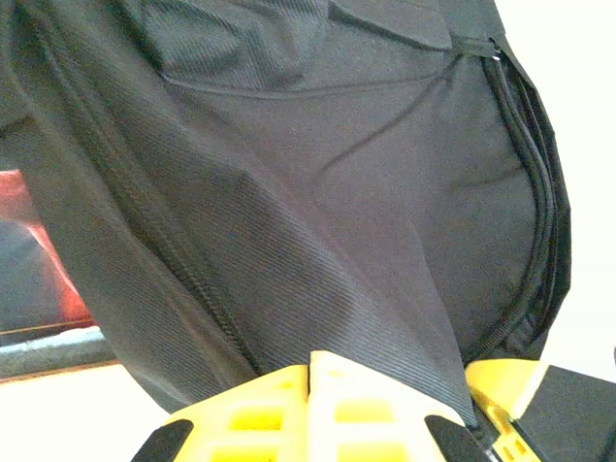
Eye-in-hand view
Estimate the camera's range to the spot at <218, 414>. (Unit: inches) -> Depth: 2.6 in.
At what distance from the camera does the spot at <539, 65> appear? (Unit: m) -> Its depth is about 0.521 m.
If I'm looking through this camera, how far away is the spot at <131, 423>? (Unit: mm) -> I'd say 198 mm.
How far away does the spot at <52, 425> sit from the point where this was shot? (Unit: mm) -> About 178 mm from the camera.
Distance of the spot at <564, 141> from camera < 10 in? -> nope
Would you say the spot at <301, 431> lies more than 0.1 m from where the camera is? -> nope
